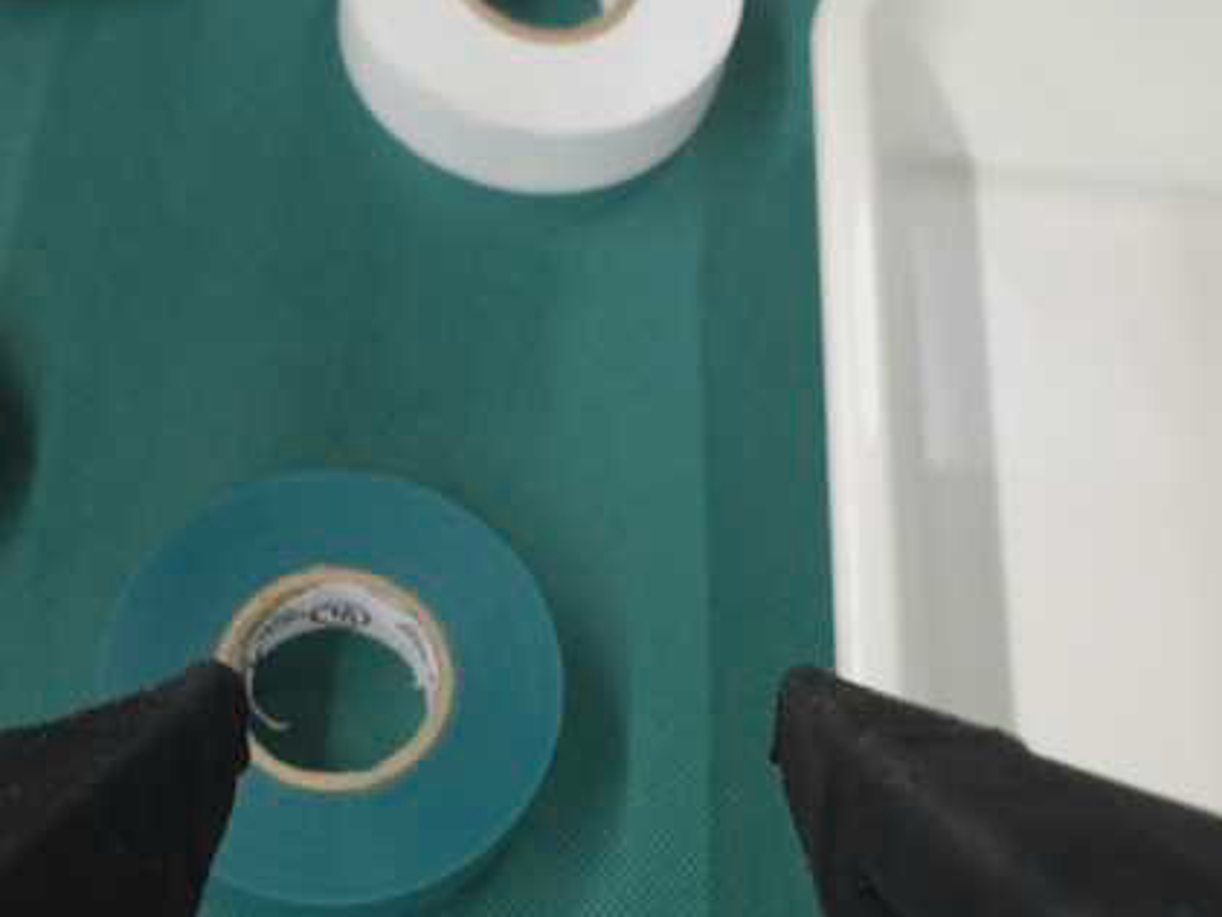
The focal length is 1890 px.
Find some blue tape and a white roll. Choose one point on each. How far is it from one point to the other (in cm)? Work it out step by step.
Blue tape: at (309, 854), depth ≈ 28.4 cm
White roll: at (535, 111), depth ≈ 34.2 cm
Difference across the image ≈ 13.3 cm
Depth difference = 34.2 - 28.4 = 5.8 cm
Total distance = √(difference across the image² + depth difference²) = √(13.3² + 5.8²) = 14.5 cm
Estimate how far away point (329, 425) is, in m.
0.332
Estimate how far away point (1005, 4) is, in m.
0.345
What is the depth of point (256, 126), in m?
0.355
